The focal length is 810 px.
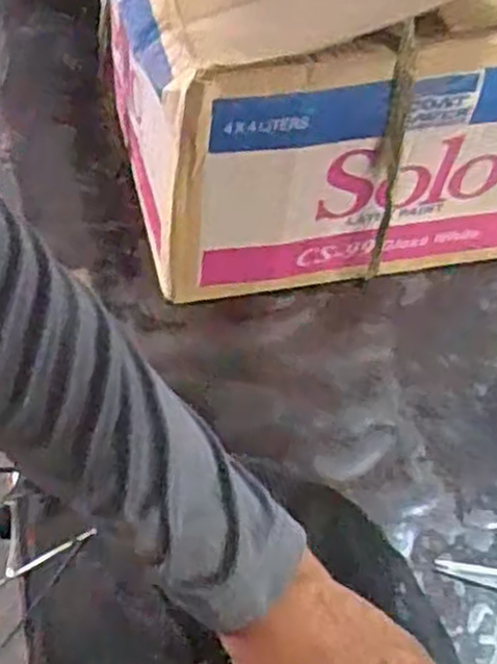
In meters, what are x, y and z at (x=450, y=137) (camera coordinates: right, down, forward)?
(0.136, -0.132, 0.584)

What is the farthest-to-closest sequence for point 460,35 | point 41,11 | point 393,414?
1. point 41,11
2. point 393,414
3. point 460,35

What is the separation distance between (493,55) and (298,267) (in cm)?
20.4

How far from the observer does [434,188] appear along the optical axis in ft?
2.050

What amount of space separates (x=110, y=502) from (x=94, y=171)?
46.8 centimetres

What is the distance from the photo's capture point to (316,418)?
0.616 metres

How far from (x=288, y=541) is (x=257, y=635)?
4.3cm

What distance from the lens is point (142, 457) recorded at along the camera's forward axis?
13.36 inches

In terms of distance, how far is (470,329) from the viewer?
66.9 cm

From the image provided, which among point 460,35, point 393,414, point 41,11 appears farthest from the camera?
point 41,11

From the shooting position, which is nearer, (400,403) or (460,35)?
(460,35)

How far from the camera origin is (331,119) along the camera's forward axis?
536 mm

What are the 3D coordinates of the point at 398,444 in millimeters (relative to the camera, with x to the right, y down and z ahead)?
(108, 84, 607)

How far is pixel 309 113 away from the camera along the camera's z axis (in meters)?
0.526

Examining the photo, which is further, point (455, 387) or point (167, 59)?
point (455, 387)

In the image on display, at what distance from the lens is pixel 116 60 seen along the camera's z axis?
69.6 centimetres

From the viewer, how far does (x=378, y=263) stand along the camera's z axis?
67.9 centimetres

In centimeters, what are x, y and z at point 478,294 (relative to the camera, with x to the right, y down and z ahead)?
(18.7, -3.0, 69.6)

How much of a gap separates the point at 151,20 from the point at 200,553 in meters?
0.407

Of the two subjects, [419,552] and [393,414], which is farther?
[393,414]

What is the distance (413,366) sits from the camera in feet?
2.135

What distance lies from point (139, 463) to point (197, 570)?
2.10 inches

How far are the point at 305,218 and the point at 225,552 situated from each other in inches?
12.65
